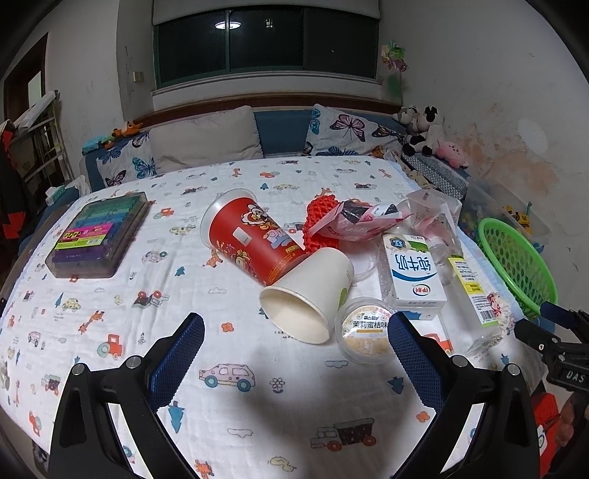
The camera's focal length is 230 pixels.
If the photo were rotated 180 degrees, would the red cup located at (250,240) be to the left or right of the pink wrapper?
right
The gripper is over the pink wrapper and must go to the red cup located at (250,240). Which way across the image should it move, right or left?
left
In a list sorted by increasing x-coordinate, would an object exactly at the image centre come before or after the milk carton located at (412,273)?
before
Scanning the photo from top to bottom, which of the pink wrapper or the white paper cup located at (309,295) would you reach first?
the pink wrapper
